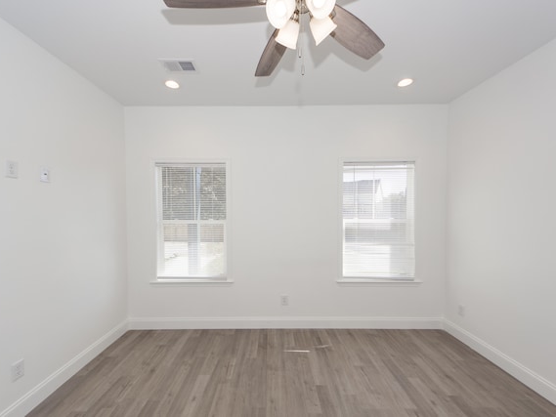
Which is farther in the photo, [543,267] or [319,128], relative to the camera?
[319,128]

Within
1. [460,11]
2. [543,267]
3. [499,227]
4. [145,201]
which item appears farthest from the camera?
[145,201]

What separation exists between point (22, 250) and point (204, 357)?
1783mm

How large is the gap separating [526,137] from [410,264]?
169 centimetres

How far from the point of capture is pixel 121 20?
162 cm

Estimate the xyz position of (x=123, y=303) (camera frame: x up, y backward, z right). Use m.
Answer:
(-1.15, -2.90, -1.88)

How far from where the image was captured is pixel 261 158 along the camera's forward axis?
3058mm

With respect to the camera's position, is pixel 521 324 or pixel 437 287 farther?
pixel 437 287

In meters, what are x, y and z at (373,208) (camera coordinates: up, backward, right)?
(0.00, -3.18, 1.20)

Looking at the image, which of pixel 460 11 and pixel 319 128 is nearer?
pixel 460 11

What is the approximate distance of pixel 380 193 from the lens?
10.4 ft

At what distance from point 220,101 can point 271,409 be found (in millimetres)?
3005

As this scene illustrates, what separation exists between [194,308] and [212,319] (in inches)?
10.4

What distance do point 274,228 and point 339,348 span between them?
1491 millimetres

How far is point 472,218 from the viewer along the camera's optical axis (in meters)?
2.73

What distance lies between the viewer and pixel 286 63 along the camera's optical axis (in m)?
2.17

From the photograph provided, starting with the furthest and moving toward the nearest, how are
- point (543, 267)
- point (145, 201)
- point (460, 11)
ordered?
point (145, 201), point (543, 267), point (460, 11)

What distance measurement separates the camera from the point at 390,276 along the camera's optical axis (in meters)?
3.16

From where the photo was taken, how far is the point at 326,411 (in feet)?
5.94

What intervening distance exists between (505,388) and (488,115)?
8.05 ft

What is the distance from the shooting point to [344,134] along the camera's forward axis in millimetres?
3099

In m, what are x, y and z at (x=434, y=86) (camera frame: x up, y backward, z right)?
(1.27, -2.64, 1.62)

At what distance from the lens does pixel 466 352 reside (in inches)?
104
